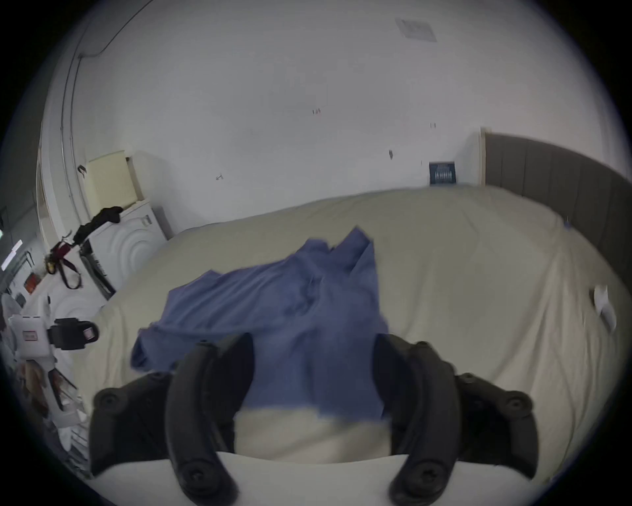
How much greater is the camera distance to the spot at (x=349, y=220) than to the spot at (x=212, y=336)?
36.4 cm
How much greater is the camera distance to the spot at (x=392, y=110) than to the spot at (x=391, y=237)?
25.2 cm
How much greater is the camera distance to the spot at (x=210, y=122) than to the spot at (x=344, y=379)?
62.3 cm
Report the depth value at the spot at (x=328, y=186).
96.2 cm
